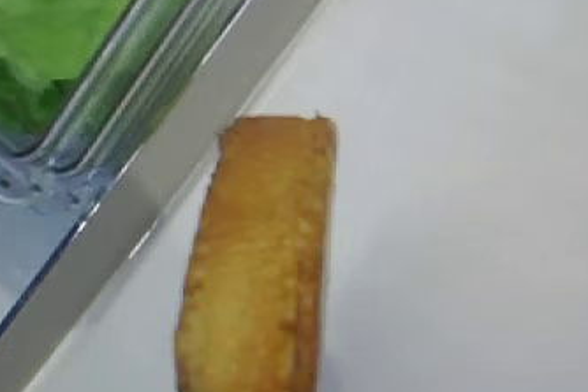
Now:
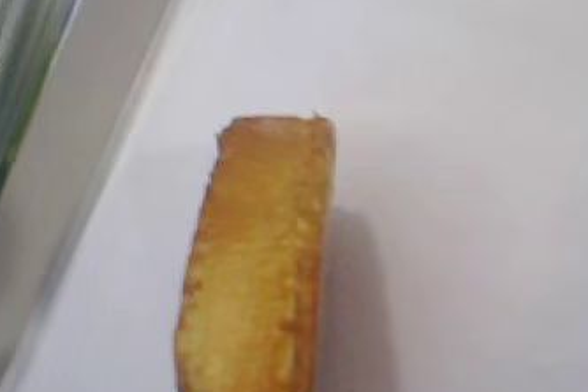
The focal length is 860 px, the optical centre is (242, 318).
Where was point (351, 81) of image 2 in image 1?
[442, 104]
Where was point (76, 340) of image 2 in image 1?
[172, 271]
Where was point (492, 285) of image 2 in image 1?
[524, 276]
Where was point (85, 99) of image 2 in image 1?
[231, 76]
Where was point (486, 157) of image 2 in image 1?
[536, 178]
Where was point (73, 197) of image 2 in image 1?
[196, 154]
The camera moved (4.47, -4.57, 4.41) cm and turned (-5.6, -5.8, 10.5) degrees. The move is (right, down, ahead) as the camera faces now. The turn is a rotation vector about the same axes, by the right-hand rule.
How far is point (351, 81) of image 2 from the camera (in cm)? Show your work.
In image 1: (442, 104)
Lens distortion: small
Without the rotation = (442, 104) rotated by (5.6, 5.8, -10.5) degrees = (491, -38)
Shift in x = 491 - 351 = 140 px
Pixels from centre = 491 - 242 = 249 px
Depth = (focal length × move right - pixels from centre × move ahead) / shift = (860 × 4.47 - 249 × 4.41) / 140 = (3844.2 - 1098.09) / 140 = 2746.11 / 140 = 19.6 cm
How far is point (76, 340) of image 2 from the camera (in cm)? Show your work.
In image 1: (172, 271)
Lens distortion: small
Without the rotation = (172, 271) rotated by (5.6, 5.8, -10.5) degrees = (243, 192)
Shift in x = 243 - 76 = 167 px
Pixels from centre = 243 - 242 = 1 px
Depth = (focal length × move right - pixels from centre × move ahead) / shift = (860 × 4.47 - 1 × 4.41) / 167 = (3844.2 - 4.41) / 167 = 3839.79 / 167 = 23.0 cm
